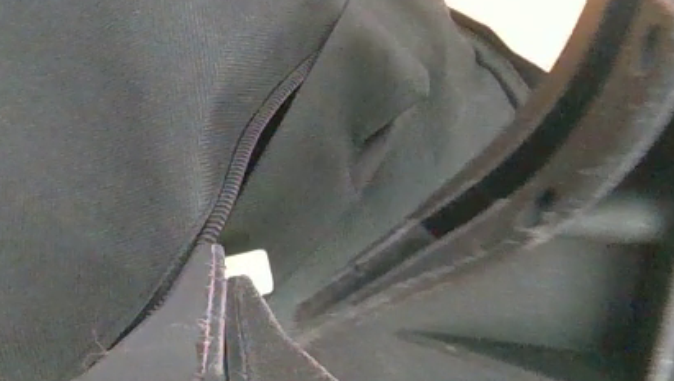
**Question:** Need depth of the spot at pixel (207, 97) from the camera. Report lengths in meters. Just the number.
**Answer:** 0.198

**Question:** I want the one farther from the camera, the spot at pixel (643, 40) or the spot at pixel (7, 17).
**Answer:** spot at pixel (7, 17)

**Question:** What's the camera depth reading for the spot at pixel (625, 86)? Report lengths in meters. Just the number.
**Answer:** 0.124

**Question:** Could you tell me how far apart the spot at pixel (371, 321) and the spot at pixel (540, 211) really are? Report lengths in meters. Just the number.
**Answer:** 0.044

**Question:** How far away from the viewer does the spot at pixel (232, 339) sit? Report lengths in meters. Just the number.
**Answer:** 0.099

**Question:** Measure how far the spot at pixel (625, 86) and the spot at pixel (643, 40) are from each other. Report lengths in meters. Just the number.
**Answer:** 0.008

**Question:** Is the spot at pixel (540, 211) farther from the camera than the spot at pixel (371, 321), or is it the other way around?
**Answer:** spot at pixel (371, 321)

**Question:** How far is the spot at pixel (7, 17) away from the spot at pixel (207, 97)? Report lengths in meters. Just the number.
**Answer:** 0.063

